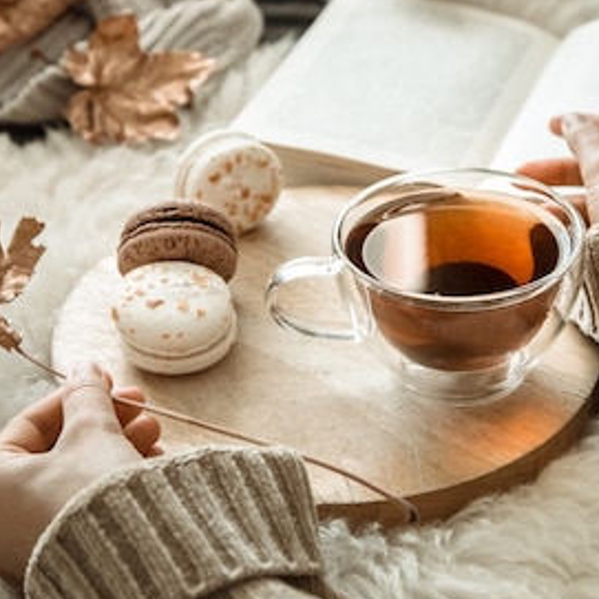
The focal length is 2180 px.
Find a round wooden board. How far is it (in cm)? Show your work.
Pixel: (345, 387)
Endpoints: (62, 308), (558, 454)
Size in pixels = √((558 - 62)² + (454 - 308)²) = 517 px
Physical size ≈ 19.3 cm
Distance = focal length × physical size / size in pixels = 2180 × 19.3 / 517 = 81.4 cm
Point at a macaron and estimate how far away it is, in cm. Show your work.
Pixel: (175, 317)
Endpoints: (113, 306), (235, 328)
Size in pixels = √((235 - 113)² + (328 - 306)²) = 124 px
Physical size ≈ 4.6 cm
Distance = focal length × physical size / size in pixels = 2180 × 4.6 / 124 = 80.9 cm
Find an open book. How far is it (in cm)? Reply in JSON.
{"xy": [516, 85], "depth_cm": 101.4}
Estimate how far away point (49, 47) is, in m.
1.04
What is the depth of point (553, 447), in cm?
81.2
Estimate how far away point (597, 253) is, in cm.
83.4
